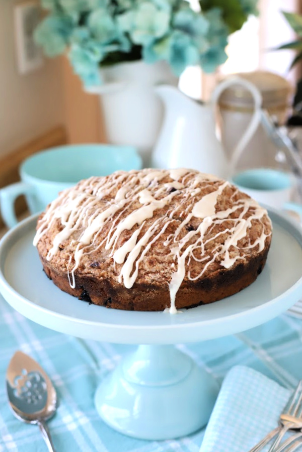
1. Need depth of the white vase from the camera.
a. 240.8 centimeters
b. 119.7 centimeters
c. 84.3 centimeters
d. 169.8 centimeters
b
2. The round cake and the white ceramic pitcher: which is further from the camera?
a. the round cake
b. the white ceramic pitcher
b
3. Estimate, in the real 3D scene, the distance from the white ceramic pitcher @ column 198, row 131 to the round cake @ column 152, row 240.
a. 85.2 centimeters
b. 174.4 centimeters
c. 20.3 centimeters
d. 41.6 centimeters
d
4. Work out how far the cake stand pedestal base is from the camera's viewpoint.
a. 186.1 centimeters
b. 85.0 centimeters
b
